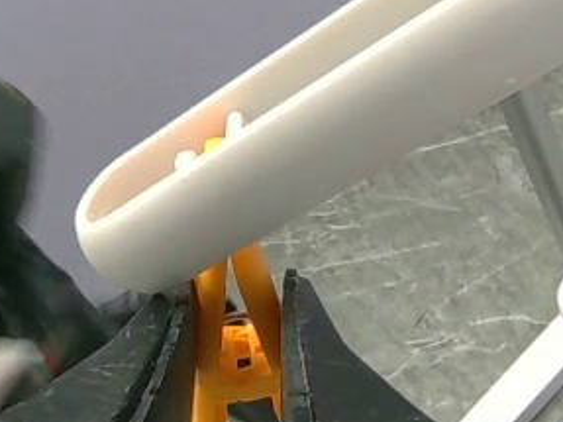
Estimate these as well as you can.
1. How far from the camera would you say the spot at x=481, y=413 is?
The spot at x=481, y=413 sits 54.9 cm from the camera.
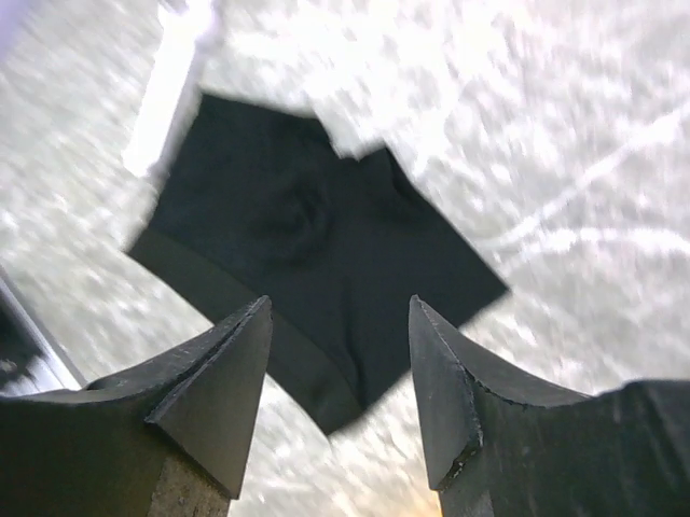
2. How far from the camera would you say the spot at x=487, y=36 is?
The spot at x=487, y=36 sits 39.5 cm from the camera.
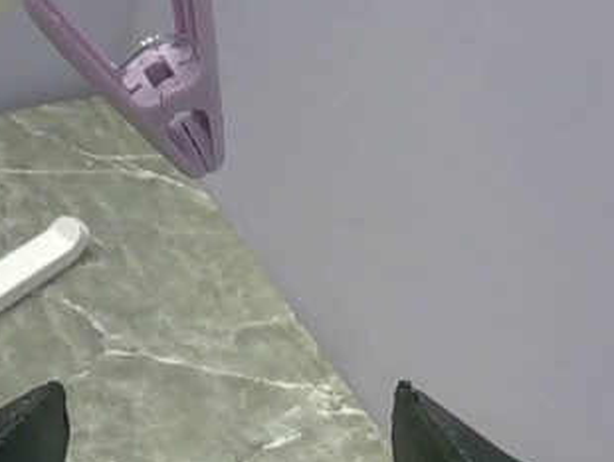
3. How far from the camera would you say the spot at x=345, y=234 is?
The spot at x=345, y=234 sits 59.0 cm from the camera.
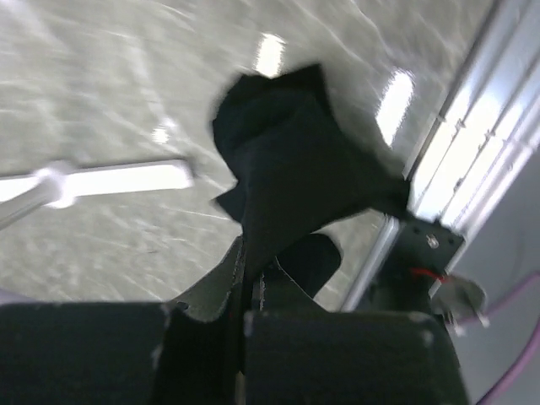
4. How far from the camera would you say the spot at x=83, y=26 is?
The spot at x=83, y=26 sits 33.7 cm from the camera.
